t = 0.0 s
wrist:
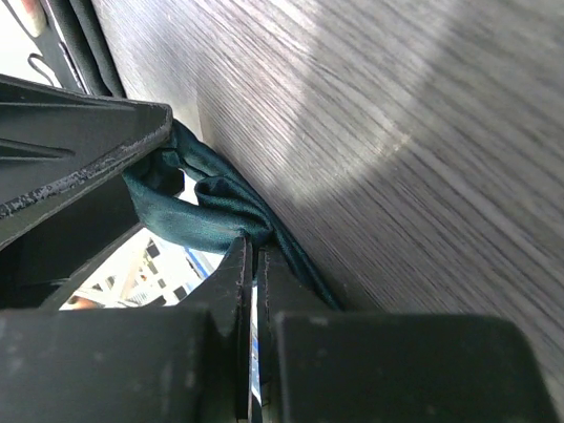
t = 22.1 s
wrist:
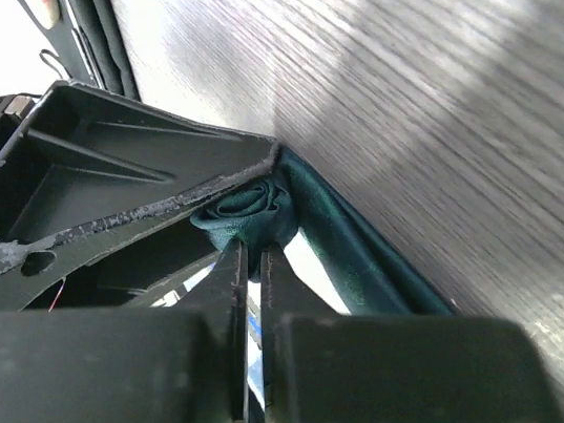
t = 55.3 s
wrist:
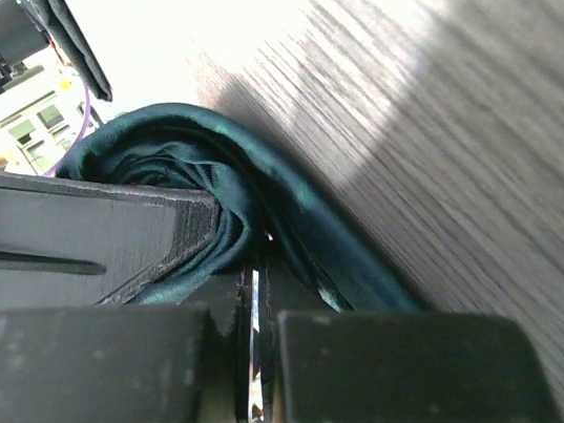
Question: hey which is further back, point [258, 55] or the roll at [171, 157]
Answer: the roll at [171, 157]

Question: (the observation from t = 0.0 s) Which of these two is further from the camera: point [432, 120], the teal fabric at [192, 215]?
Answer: the teal fabric at [192, 215]

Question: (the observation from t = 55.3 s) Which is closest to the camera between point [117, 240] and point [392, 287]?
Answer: point [392, 287]

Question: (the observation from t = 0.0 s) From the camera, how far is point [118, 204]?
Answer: ~17.6 centimetres

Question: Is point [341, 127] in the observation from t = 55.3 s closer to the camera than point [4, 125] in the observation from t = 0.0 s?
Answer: yes

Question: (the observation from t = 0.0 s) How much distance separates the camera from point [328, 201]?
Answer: ~10.3 centimetres

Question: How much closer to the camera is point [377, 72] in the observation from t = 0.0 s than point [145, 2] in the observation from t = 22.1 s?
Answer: 12.0 centimetres

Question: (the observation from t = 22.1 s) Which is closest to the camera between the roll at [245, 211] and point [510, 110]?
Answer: point [510, 110]

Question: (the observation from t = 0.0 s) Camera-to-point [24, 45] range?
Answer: ~56.7 centimetres

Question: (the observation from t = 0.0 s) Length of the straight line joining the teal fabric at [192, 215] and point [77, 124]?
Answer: ~5.0 centimetres

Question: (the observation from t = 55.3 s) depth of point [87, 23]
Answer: ~23.6 centimetres

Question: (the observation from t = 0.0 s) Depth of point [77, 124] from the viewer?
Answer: ~13.4 centimetres

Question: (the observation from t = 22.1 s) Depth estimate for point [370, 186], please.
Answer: ~11.5 centimetres

